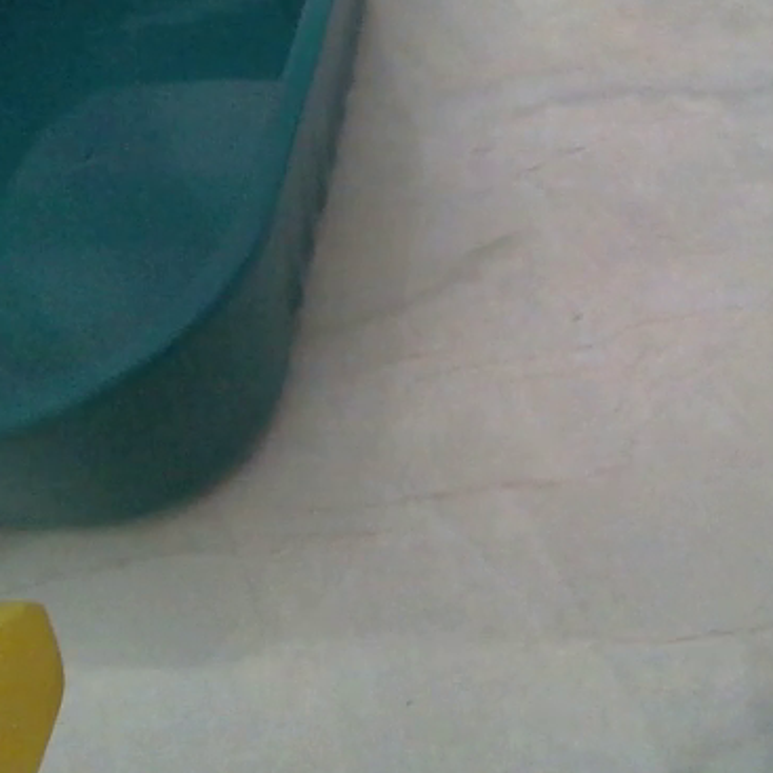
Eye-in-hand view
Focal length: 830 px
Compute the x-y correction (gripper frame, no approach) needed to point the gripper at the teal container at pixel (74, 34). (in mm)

left: 127, up: 41

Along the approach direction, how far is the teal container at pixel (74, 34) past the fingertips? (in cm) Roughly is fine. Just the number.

21

